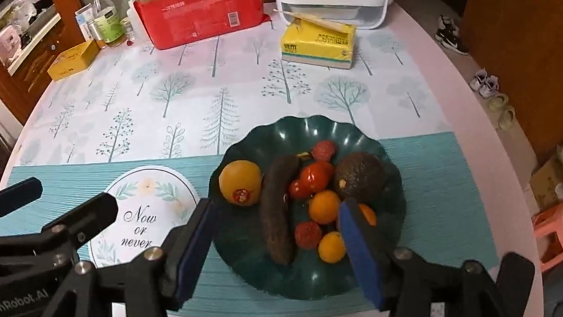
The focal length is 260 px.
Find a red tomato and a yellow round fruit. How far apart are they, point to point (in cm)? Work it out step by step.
Red tomato: at (314, 176), depth ≈ 27.0 cm
Yellow round fruit: at (240, 181), depth ≈ 27.8 cm
Gap in the image plane ≈ 8.1 cm
Depth gap = 27.8 - 27.0 = 0.8 cm
Distance = sqrt(gap in the image plane^2 + depth gap^2) = sqrt(8.1^2 + 0.8^2) = 8.1 cm
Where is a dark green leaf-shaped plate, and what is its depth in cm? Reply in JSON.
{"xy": [307, 277], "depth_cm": 24.0}
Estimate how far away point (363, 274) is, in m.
0.081
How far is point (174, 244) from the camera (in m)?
0.085
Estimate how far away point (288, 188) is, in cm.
29.2
